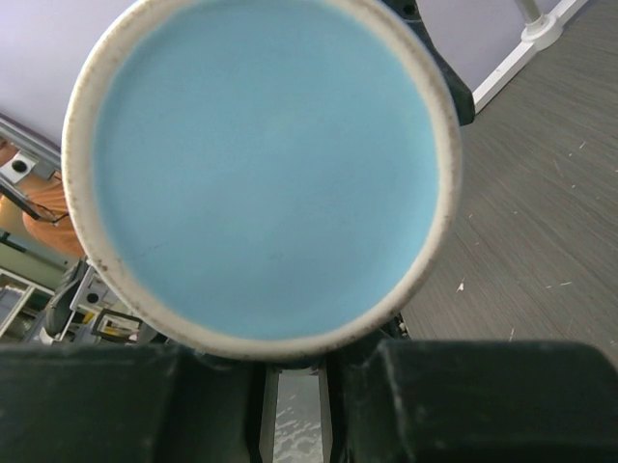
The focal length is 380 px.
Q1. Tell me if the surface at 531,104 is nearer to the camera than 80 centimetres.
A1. Yes

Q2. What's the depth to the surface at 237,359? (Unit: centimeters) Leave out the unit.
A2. 7.3

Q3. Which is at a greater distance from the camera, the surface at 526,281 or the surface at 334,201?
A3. surface at 526,281

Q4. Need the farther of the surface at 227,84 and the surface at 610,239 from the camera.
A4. surface at 610,239

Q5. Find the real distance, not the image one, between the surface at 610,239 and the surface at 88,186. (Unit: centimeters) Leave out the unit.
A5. 50.7

